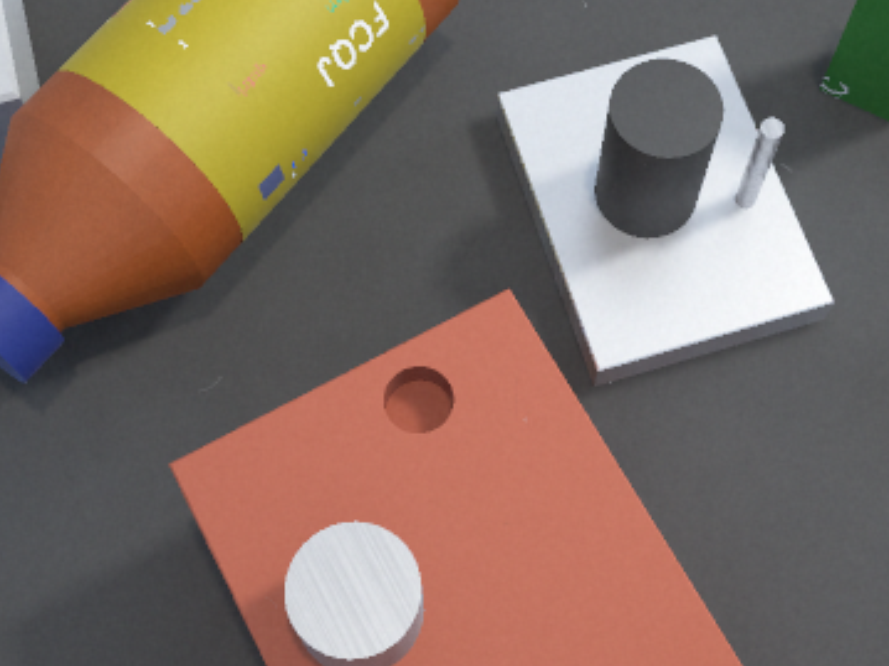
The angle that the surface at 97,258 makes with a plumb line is 36 degrees.
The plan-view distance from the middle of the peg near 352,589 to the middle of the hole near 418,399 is 1.8 inches.
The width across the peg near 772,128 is 0.2 inches.
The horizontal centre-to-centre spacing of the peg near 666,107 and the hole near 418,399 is 3.5 inches.
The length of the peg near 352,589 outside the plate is 0.8 inches.
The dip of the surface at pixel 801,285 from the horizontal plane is 0 degrees.
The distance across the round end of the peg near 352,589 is 1.0 inches.
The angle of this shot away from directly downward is 21 degrees.
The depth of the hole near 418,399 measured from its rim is 0.4 inches.
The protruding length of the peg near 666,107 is 1.7 inches.
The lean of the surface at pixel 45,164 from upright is 58 degrees.
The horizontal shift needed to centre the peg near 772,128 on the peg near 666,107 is 1.0 inches.
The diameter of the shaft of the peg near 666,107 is 1.0 inches.
